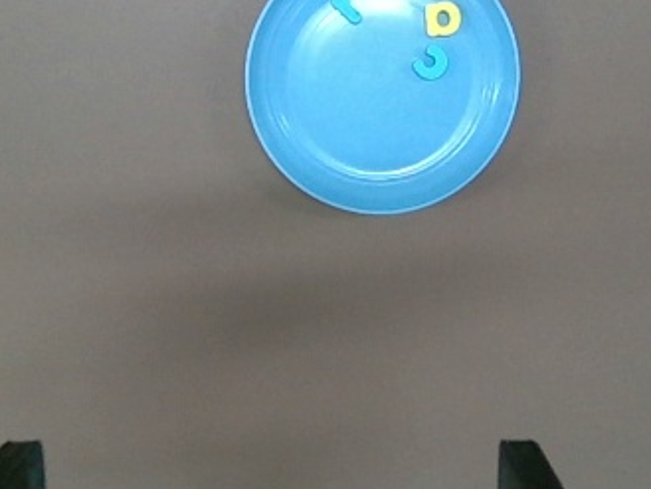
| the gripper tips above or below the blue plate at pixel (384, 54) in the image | below |
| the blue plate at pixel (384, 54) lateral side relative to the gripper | right |
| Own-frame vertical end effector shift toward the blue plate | up |
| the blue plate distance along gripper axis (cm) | 41.1 |
